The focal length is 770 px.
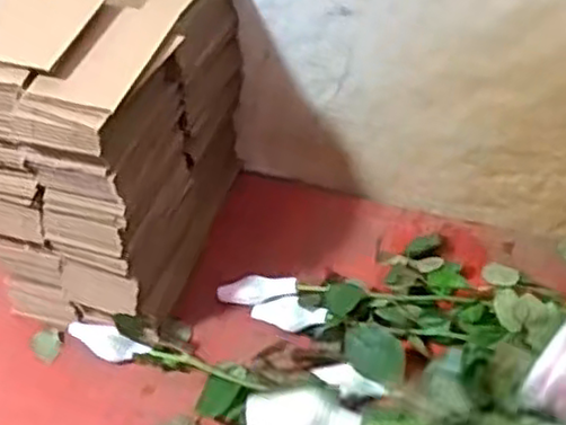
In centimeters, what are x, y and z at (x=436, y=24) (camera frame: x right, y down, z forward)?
(15.5, -19.0, 77.3)

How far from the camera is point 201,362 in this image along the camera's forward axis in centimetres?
77.6

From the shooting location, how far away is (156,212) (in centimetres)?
74.9

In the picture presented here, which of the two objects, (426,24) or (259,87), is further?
(259,87)

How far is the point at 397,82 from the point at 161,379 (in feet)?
1.29

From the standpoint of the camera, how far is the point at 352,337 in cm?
73.4

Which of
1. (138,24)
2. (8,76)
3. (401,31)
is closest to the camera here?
(8,76)

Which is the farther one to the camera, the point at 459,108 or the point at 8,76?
the point at 459,108

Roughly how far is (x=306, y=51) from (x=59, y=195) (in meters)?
0.31

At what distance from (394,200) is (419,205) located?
1.23 inches

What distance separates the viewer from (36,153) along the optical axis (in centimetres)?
66.2

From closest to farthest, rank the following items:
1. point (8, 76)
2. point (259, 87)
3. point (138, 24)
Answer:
point (8, 76) → point (138, 24) → point (259, 87)

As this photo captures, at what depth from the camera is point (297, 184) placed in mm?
1022

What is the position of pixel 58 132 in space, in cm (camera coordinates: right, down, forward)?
(-18.5, -6.6, 63.1)

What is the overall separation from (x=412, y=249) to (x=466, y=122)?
15.2cm

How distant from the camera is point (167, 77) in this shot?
705 millimetres

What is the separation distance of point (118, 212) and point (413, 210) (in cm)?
38.6

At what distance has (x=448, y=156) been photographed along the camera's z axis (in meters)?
0.86

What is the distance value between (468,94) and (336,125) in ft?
0.52

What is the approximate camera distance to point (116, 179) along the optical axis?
0.67 metres

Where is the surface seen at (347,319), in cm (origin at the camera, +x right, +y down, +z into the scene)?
(6.4, 10.5, 76.8)

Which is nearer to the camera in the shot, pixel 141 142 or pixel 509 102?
pixel 141 142

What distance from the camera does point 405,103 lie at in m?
0.84
